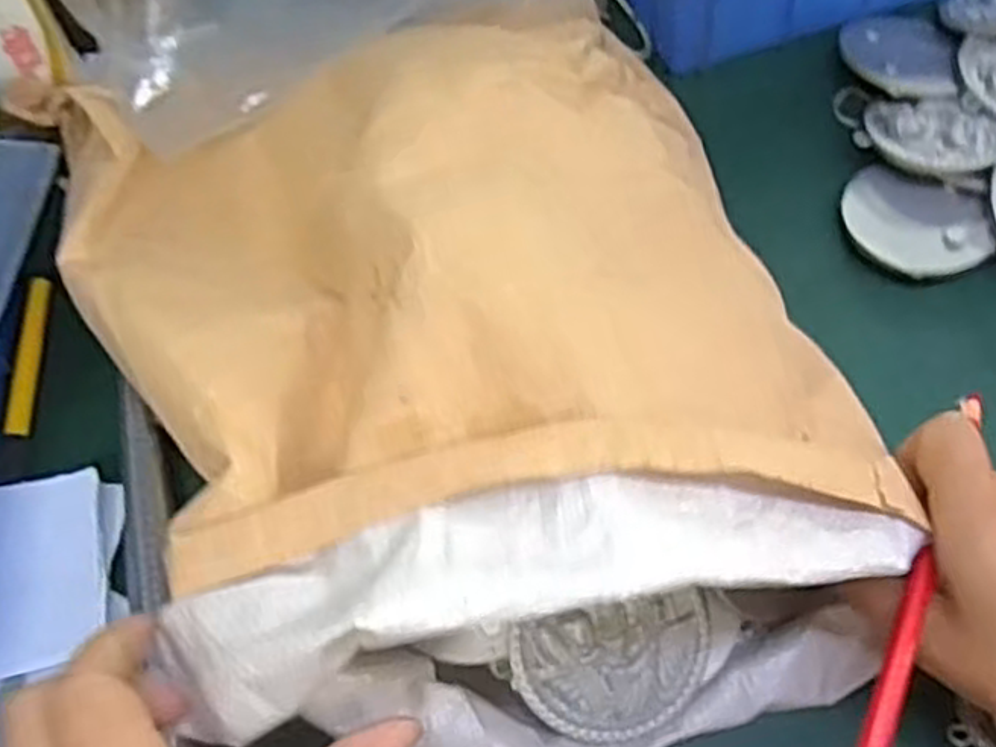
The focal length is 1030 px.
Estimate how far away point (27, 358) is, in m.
0.45
